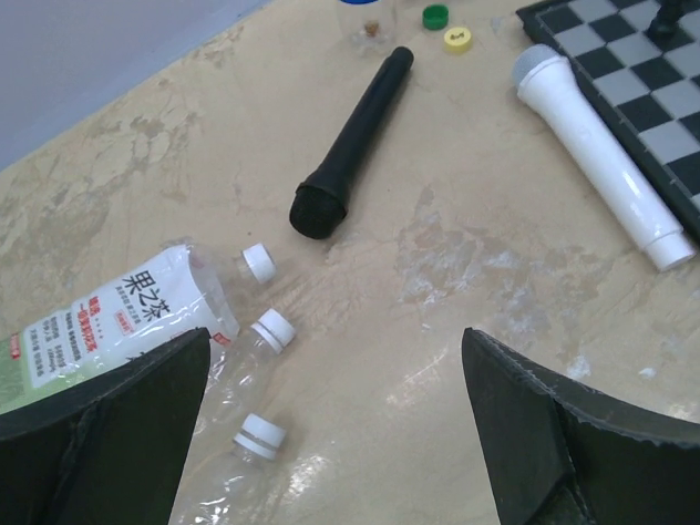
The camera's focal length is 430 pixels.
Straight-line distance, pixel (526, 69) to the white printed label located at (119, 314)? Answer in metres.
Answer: Roughly 0.401 metres in a straight line.
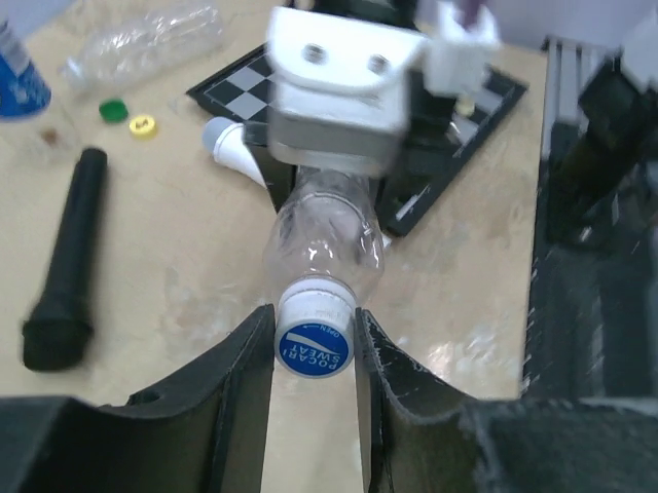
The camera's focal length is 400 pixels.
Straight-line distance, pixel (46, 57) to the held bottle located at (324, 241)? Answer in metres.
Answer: Roughly 0.579 metres in a straight line.
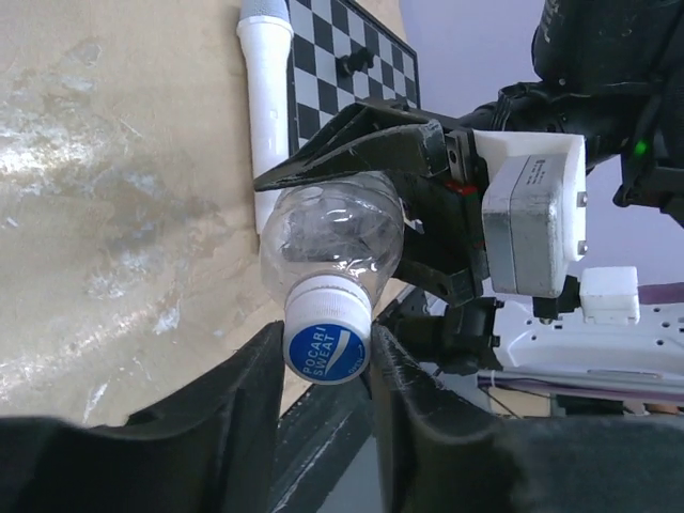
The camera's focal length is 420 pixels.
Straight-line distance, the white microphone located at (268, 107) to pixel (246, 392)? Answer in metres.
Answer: Roughly 0.324 metres in a straight line.
